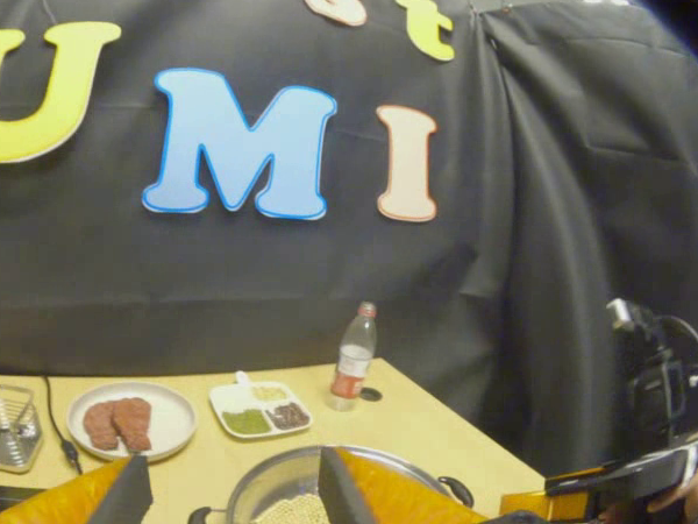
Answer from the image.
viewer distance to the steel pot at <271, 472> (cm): 35
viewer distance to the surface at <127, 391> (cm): 50
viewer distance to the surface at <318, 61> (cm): 60
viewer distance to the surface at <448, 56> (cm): 71
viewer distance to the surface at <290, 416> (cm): 56
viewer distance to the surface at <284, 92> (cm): 58
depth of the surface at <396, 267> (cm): 78
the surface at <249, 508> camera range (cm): 30
